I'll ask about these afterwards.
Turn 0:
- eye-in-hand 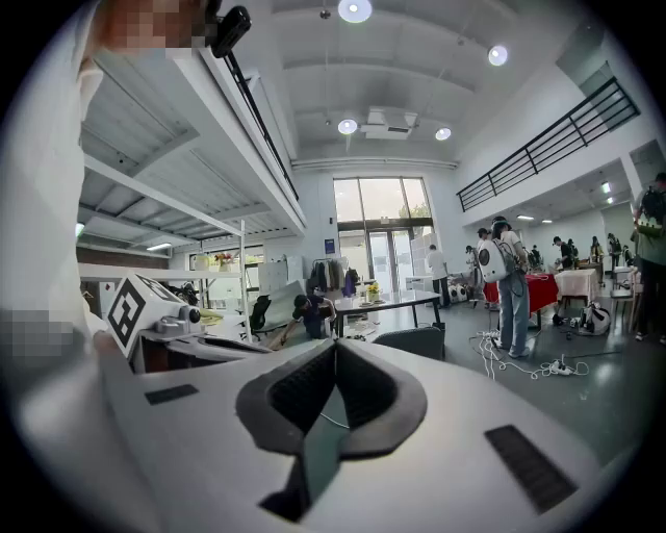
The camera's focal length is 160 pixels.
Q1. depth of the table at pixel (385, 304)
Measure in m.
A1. ~1.48 meters

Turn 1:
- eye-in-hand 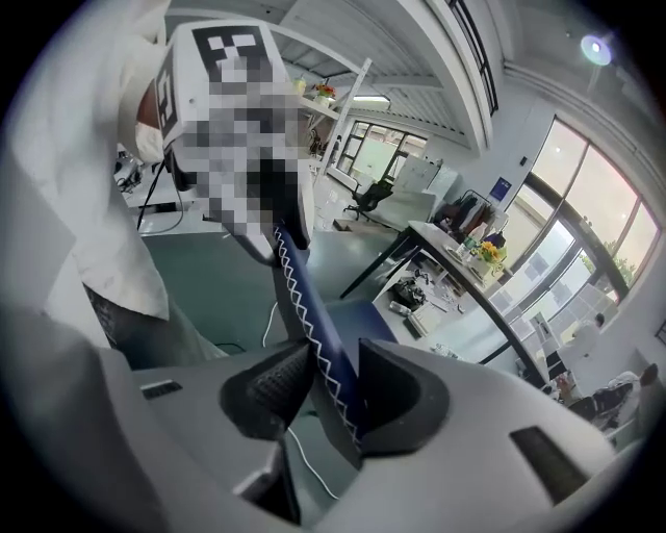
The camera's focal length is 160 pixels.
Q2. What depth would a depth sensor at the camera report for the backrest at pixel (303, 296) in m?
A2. ~0.11 meters

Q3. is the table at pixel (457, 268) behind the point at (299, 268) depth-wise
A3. yes

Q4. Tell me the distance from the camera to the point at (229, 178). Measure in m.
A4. ~0.09 meters

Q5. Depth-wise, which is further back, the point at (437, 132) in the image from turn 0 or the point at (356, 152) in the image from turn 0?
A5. the point at (356, 152) in the image from turn 0

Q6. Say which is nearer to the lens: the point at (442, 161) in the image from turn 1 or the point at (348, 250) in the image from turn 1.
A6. the point at (348, 250) in the image from turn 1

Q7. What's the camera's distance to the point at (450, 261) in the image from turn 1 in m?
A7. ~0.61 meters

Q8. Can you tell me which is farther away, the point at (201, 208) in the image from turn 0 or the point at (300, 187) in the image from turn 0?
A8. the point at (300, 187) in the image from turn 0

